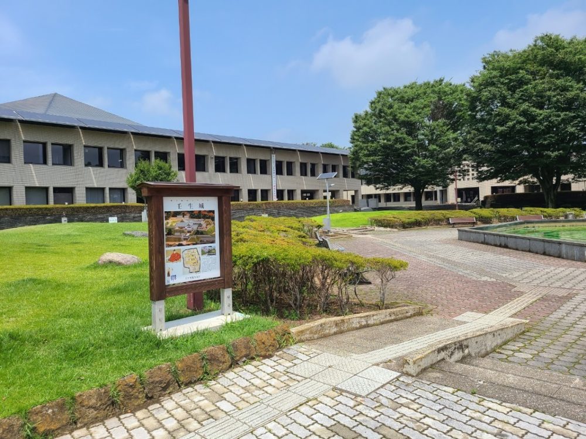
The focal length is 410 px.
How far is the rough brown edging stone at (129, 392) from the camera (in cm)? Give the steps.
Opposite edges: (127, 376), (134, 410)
Real span ~ 31.5 cm
Span in pixels = sqrt((134 - 127)**2 + (410 - 376)**2) = 35 px
Distance from the camera = focal length * real span / span in pixels = 410 * 31.5 / 35 = 369.0 cm
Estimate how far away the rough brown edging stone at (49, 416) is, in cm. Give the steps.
Opposite edges: (28, 421), (68, 408)
Real span ~ 33.4 cm
Span in pixels = sqrt((68 - 28)**2 + (421 - 408)**2) = 42 px
Distance from the camera = focal length * real span / span in pixels = 410 * 33.4 / 42 = 326.0 cm
